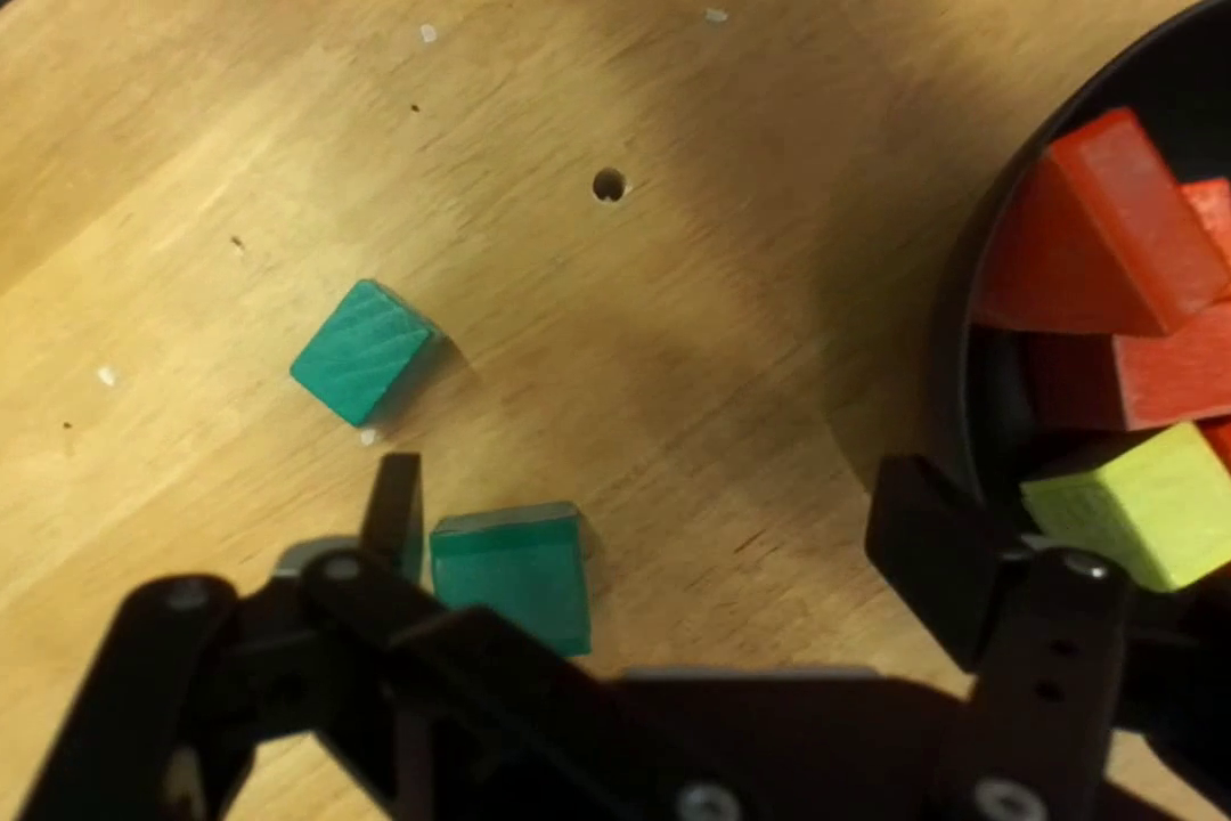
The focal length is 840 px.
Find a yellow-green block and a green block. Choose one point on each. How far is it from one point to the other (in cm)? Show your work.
Yellow-green block: pixel (1132, 500), depth ~ 20.4 cm
Green block: pixel (372, 340), depth ~ 21.6 cm
Difference in the image plane ~ 19.2 cm
Depth difference = 21.6 - 20.4 = 1.2 cm
Straight-line distance = sqrt(difference in the image plane**2 + depth difference**2) = sqrt(19.2**2 + 1.2**2) = 19.2 cm
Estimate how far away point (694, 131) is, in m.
0.241
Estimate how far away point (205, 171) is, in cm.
25.1
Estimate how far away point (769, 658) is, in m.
0.248
